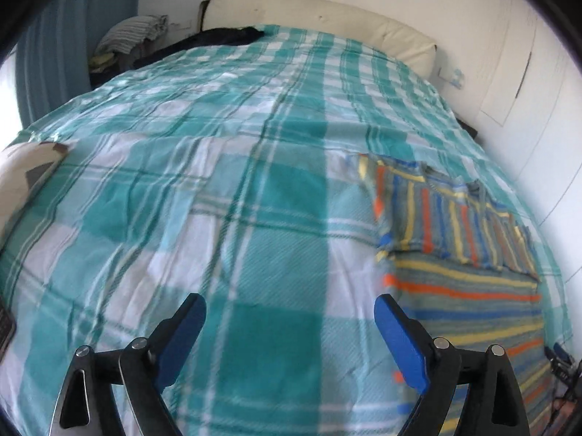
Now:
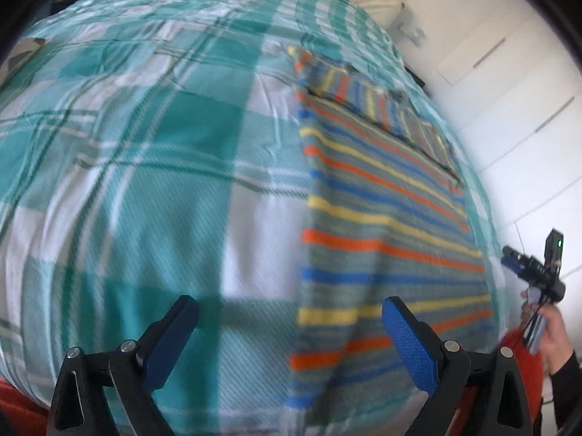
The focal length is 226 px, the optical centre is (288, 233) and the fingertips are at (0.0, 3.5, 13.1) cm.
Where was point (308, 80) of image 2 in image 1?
[392, 231]
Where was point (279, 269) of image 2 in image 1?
out of view
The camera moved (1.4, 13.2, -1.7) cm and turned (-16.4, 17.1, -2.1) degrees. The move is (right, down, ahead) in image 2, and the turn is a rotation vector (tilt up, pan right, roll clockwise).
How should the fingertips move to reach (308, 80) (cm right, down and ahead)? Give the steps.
Same point in image 1: (392, 231)
Lens distortion: too large to triangulate
Estimated depth ≈ 23.5 cm
Right of the camera ≈ 2.6 cm
Down from the camera ≈ -19.2 cm
From the fingertips = (right, down, depth) - fingertips = (2.6, -19.2, 23.5) - (0.0, 3.5, 13.1) = (2.6, -22.7, 10.4) cm
Between the fingers? no
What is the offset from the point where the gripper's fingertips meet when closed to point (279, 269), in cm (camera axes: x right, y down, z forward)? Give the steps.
Same point in image 1: out of view, so can't triangulate
Estimated depth ≈ 13.7 cm
Right of the camera = (x - centre x) * depth / focal length = (279 - 288) * 13.7 / 226 = -0.5 cm
Down from the camera = (y - centre y) * depth / focal length = (269 - 233) * 13.7 / 226 = 2.2 cm
From the fingertips = (right, down, depth) - fingertips = (-0.5, 2.2, 13.7) - (0.0, 3.5, 13.1) = (-0.5, -1.3, 0.6) cm
Between the fingers? maybe
